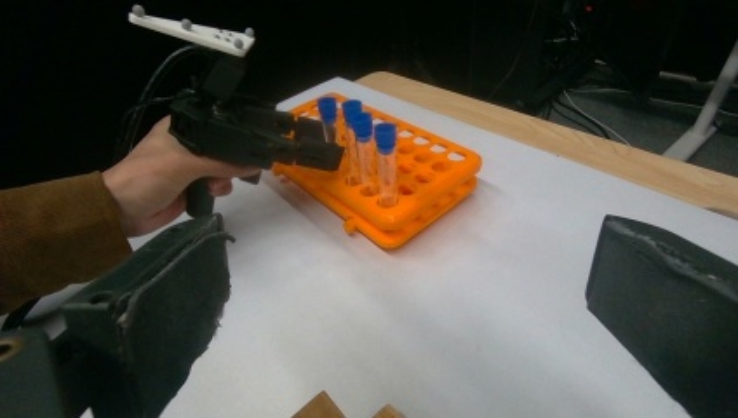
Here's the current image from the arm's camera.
Give me the range from the camera to the surface at <392, 293>. 0.304 m
Give me the range from the camera to the rack at <418, 173>. 0.342 m
Give me the range from the camera to the surface at <456, 211>. 0.367 m
Give me the range from the camera to the surface at <402, 267>. 0.323 m
